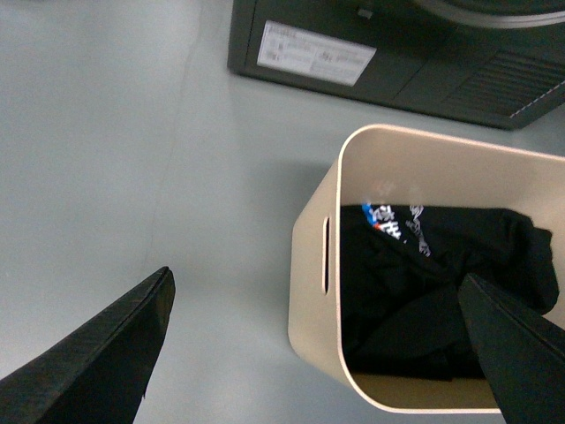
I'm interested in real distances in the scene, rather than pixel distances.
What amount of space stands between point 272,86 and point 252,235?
27.6 cm

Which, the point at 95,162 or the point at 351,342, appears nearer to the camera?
the point at 351,342

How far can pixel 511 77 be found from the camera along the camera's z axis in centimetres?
54.5

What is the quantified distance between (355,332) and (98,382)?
0.43 metres

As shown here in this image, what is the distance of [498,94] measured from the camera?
58.3cm

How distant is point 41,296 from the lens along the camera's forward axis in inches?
17.54

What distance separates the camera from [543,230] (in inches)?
19.12

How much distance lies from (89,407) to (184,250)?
1.470ft

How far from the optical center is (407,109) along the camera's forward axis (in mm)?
652

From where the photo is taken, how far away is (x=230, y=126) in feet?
1.90

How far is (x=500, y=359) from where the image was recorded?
0.279 ft

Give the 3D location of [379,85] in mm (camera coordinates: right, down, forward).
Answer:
(161, -218, 581)

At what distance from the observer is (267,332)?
486 millimetres

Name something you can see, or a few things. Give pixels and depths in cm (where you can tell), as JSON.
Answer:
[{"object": "black T-shirt", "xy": [441, 265], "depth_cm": 51.2}, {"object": "pale floor", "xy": [116, 149], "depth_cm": 53.0}, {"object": "beige hamper", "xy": [311, 265]}]

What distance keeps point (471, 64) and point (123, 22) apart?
1.892 ft

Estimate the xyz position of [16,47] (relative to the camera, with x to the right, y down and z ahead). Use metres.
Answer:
(-0.418, -0.267, 0.550)

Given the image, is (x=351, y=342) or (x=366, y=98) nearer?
(x=351, y=342)

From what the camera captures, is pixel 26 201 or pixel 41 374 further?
pixel 26 201
